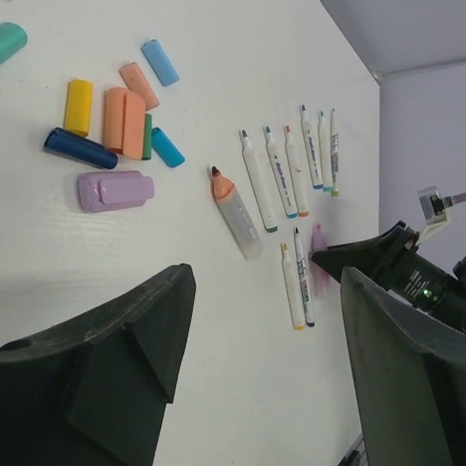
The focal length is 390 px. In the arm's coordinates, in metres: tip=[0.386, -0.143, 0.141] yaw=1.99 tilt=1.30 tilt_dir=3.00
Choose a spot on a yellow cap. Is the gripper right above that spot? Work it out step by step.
Yellow cap: at (80, 90)
Going straight down, the gripper lands at: (56, 266)
Error right in the picture ≈ 0.003 m
Error up in the picture ≈ 0.100 m
Picture right, in the arm's axes = (cos(yaw), sin(yaw)) = (cos(1.99), sin(1.99)) = (-0.407, 0.913)
Picture up, in the arm's axes = (-sin(yaw), cos(yaw)) = (-0.913, -0.407)
Move = error right · picture right + error up · picture up = 0.003 · (-0.407, 0.913) + 0.100 · (-0.913, -0.407) = (-0.093, -0.038) m
Target = tip + move = (0.386, -0.143) + (-0.093, -0.038) = (0.293, -0.181) m
Distance to move = √((-0.093)² + (-0.038)²) = 0.100 m
Lined up (within 0.02 m)? 0.100 ≥ 0.02, so no
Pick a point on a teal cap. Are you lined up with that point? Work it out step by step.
Teal cap: at (7, 38)
Going straight down, the gripper lands at: (56, 266)
Error right in the picture ≈ -0.037 m
Error up in the picture ≈ 0.109 m
Picture right, in the arm's axes = (cos(yaw), sin(yaw)) = (cos(1.99), sin(1.99)) = (-0.407, 0.913)
Picture up, in the arm's axes = (-sin(yaw), cos(yaw)) = (-0.913, -0.407)
Move = error right · picture right + error up · picture up = -0.037 · (-0.407, 0.913) + 0.109 · (-0.913, -0.407) = (-0.084, -0.078) m
Target = tip + move = (0.386, -0.143) + (-0.084, -0.078) = (0.302, -0.221) m
Distance to move = √((-0.084)² + (-0.078)²) = 0.115 m
Lined up (within 0.02 m)? 0.115 ≥ 0.02, so no
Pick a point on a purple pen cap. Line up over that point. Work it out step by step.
Purple pen cap: at (105, 191)
Going straight down, the gripper lands at: (56, 266)
Error right in the picture ≈ 0.018 m
Error up in the picture ≈ 0.042 m
Picture right, in the arm's axes = (cos(yaw), sin(yaw)) = (cos(1.99), sin(1.99)) = (-0.407, 0.913)
Picture up, in the arm's axes = (-sin(yaw), cos(yaw)) = (-0.913, -0.407)
Move = error right · picture right + error up · picture up = 0.018 · (-0.407, 0.913) + 0.042 · (-0.913, -0.407) = (-0.046, -0.001) m
Target = tip + move = (0.386, -0.143) + (-0.046, -0.001) = (0.340, -0.144) m
Distance to move = √((-0.046)² + (-0.001)²) = 0.046 m
Lined up before moving (within 0.02 m)? 0.046 ≥ 0.02, so no
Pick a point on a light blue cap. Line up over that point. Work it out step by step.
Light blue cap: at (152, 52)
Going straight down, the gripper lands at: (56, 266)
Error right in the picture ≈ 0.056 m
Error up in the picture ≈ 0.147 m
Picture right, in the arm's axes = (cos(yaw), sin(yaw)) = (cos(1.99), sin(1.99)) = (-0.407, 0.913)
Picture up, in the arm's axes = (-sin(yaw), cos(yaw)) = (-0.913, -0.407)
Move = error right · picture right + error up · picture up = 0.056 · (-0.407, 0.913) + 0.147 · (-0.913, -0.407) = (-0.157, -0.009) m
Target = tip + move = (0.386, -0.143) + (-0.157, -0.009) = (0.229, -0.152) m
Distance to move = √((-0.157)² + (-0.009)²) = 0.157 m
Lined up before moving (within 0.02 m)? 0.157 ≥ 0.02, so no
